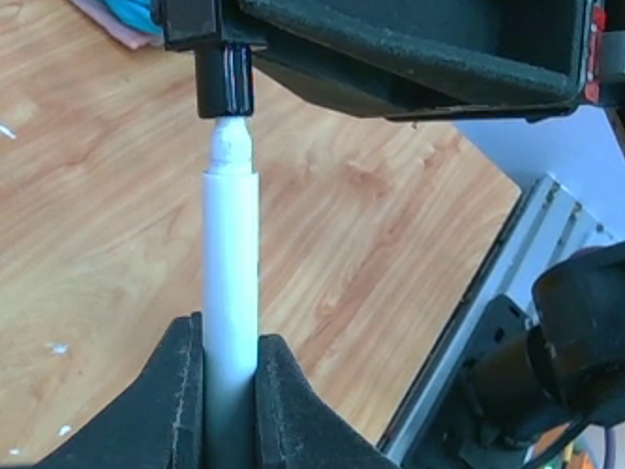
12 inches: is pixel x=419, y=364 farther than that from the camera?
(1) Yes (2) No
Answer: 1
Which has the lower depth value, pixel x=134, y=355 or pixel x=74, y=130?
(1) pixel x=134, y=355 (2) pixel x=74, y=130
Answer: 1
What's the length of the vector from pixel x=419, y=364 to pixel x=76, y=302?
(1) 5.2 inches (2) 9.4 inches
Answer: 2
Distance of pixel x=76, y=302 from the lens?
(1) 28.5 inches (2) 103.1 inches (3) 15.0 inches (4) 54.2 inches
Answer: 3
